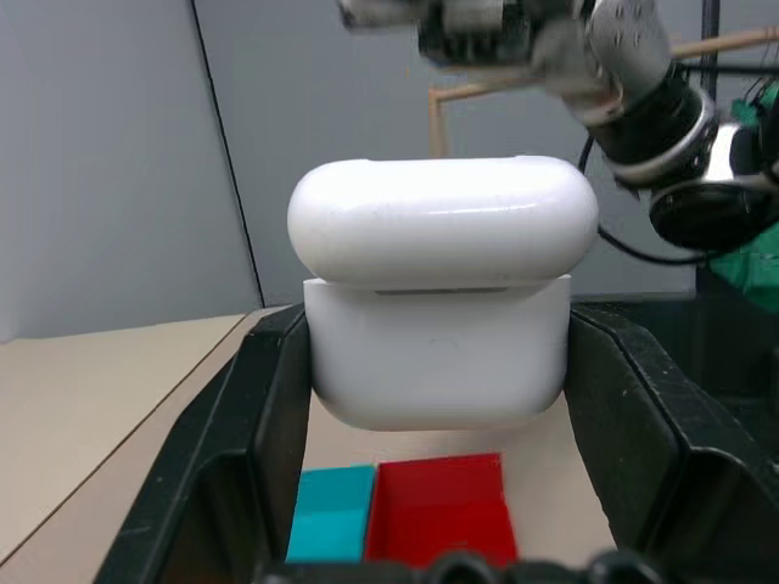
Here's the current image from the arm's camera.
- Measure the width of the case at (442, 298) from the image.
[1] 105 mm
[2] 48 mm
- 2
